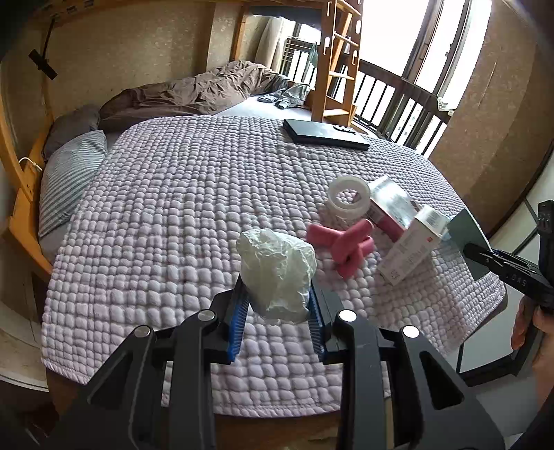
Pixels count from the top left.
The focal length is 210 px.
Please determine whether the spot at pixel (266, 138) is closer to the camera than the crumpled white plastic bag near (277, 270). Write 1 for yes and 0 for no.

0

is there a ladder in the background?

yes, a wooden one

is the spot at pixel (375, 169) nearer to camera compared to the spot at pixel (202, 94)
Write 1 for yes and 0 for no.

1

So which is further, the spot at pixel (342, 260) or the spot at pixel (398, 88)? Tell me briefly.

The spot at pixel (398, 88) is farther.

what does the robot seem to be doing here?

picking up or moving a crumpled white item

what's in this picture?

a robot gripper is over a table with a quilted cover, with a crumpled white item between its jaws, a few small objects nearby, and a bed and wooden ladder in the background.

